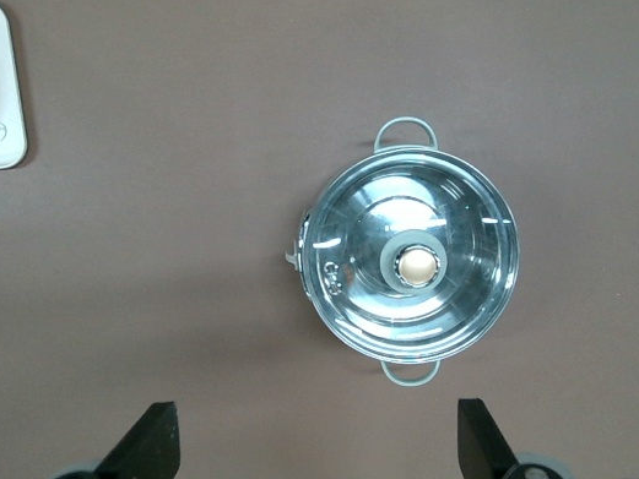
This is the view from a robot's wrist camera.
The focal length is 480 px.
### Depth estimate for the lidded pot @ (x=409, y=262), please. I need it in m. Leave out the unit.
0.466

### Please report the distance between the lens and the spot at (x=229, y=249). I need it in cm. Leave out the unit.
66.4

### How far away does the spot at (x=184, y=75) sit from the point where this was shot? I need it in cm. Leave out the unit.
64.3

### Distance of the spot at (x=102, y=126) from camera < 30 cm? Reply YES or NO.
NO

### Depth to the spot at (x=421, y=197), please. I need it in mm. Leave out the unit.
606

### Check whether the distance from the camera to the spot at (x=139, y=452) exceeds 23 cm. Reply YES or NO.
NO

